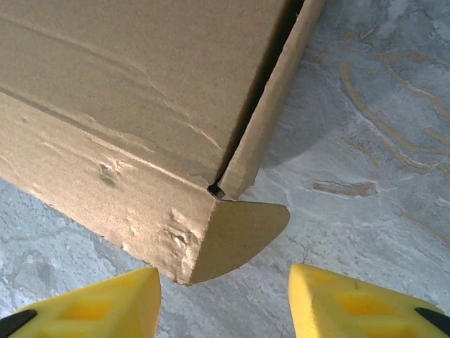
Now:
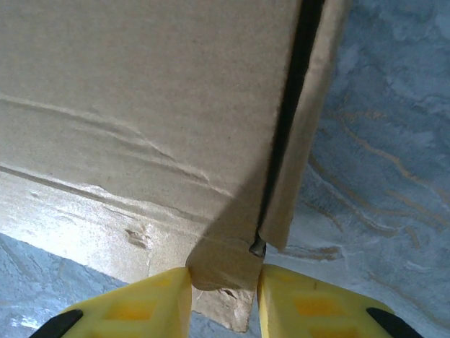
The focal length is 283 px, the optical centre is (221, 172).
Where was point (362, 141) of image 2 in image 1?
[404, 82]
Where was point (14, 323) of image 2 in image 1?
[31, 260]
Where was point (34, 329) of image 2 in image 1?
[51, 267]
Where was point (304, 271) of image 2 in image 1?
[337, 207]
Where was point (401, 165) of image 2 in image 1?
[440, 104]
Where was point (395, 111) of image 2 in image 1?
[439, 54]
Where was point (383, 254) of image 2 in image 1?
[416, 190]
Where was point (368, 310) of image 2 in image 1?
on the gripper
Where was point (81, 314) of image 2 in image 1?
on the gripper
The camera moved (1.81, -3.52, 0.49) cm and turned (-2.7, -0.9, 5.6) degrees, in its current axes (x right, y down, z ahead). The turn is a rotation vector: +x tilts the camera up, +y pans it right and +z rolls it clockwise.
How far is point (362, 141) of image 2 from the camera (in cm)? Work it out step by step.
In image 1: (404, 82)
Lens distortion: small
Without the rotation = (404, 82) rotated by (2.7, 0.9, -5.6) degrees = (403, 48)
Disparity in y = 48 - 141 = -93 px
Pixels from centre = 48 - 172 = -124 px
Depth = (focal length * move down - pixels from centre * move ahead) / disparity = (283 * (-3.52) - (-124) * 0.49) / (-93) = (-996.16 - (-60.76)) / (-93) = -935.4 / (-93) = 10.1 cm
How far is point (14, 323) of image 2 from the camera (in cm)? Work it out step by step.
In image 1: (31, 260)
Lens distortion: small
Without the rotation = (31, 260) rotated by (2.7, 0.9, -5.6) degrees = (49, 262)
Disparity in y = 262 - 323 = -61 px
Pixels from centre = 262 - 172 = 90 px
Depth = (focal length * move down - pixels from centre * move ahead) / disparity = (283 * (-3.52) - 90 * 0.49) / (-61) = (-996.16 - 44.1) / (-61) = -1040.26 / (-61) = 17.1 cm
